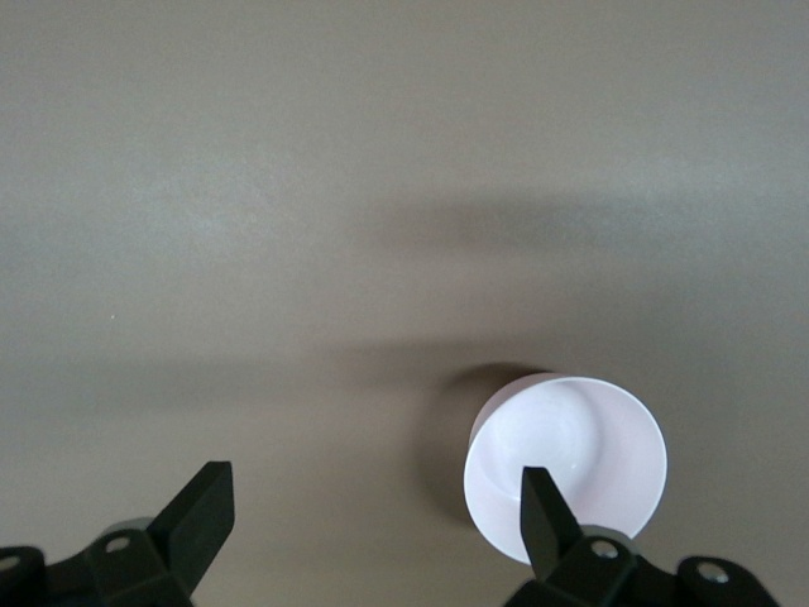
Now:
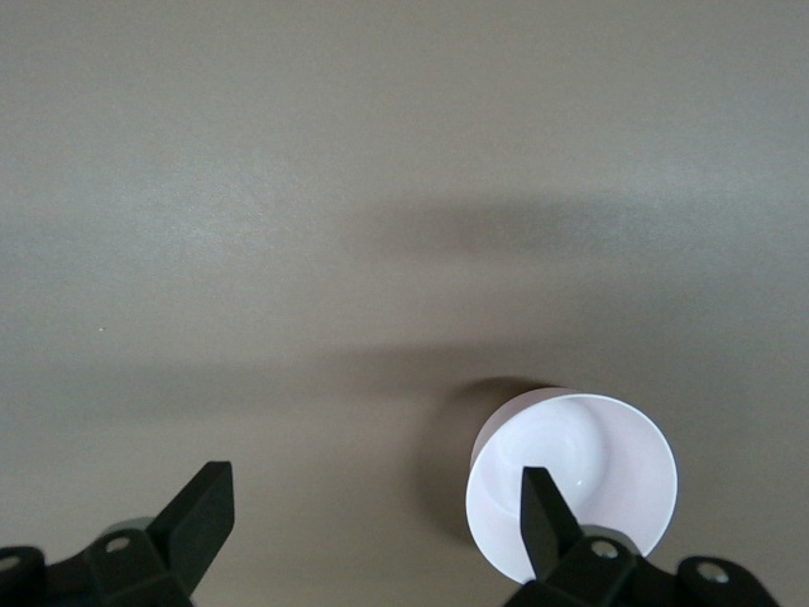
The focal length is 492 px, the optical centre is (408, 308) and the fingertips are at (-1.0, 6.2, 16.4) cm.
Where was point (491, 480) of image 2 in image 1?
[489, 463]
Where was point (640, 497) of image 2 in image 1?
[631, 479]
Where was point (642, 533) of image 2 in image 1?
[633, 513]
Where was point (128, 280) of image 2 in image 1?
[138, 269]
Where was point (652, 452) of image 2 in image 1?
[644, 435]
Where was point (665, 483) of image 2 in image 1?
[655, 466]
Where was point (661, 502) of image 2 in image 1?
[651, 484]
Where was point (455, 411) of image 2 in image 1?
[454, 395]
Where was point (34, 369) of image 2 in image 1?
[49, 355]
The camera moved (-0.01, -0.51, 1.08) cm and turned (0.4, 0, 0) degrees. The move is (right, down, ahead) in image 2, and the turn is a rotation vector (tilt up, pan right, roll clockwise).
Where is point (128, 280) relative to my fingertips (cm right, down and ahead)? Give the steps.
In image 1: (138, 269)
Lens distortion: small
With the camera's turn undone = (138, 269) rotated by (-0.4, 0, 0) degrees = (138, 272)
Shift in x = 138 - 128 = 10 px
Pixels from centre = 138 - 408 = -270 px
Depth = (focal length × move right - pixels from centre × move ahead) / shift = (492 × (-0.01) - (-270) × 1.08) / 10 = (-4.92 - (-291.6)) / 10 = 286.68 / 10 = 28.7 cm
Right of the camera ≈ -16.5 cm
Down from the camera ≈ -1.7 cm
From the fingertips = (right, down, depth) - fingertips = (-16.5, -1.7, 28.7) - (-1.0, 6.2, 16.4) = (-15.5, -7.9, 12.3) cm
Between the fingers? no
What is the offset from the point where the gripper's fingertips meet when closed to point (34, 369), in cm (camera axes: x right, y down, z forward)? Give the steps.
In image 1: (49, 355)
Lens distortion: small, but the point shifts too little to triangulate reliably
Depth by eye ≈ 28.6 cm
Right of the camera ≈ -22.0 cm
Down from the camera ≈ 3.6 cm
From the fingertips = (right, down, depth) - fingertips = (-22.0, 3.6, 28.6) - (-1.0, 6.2, 16.4) = (-21.0, -2.6, 12.2) cm
Between the fingers? no
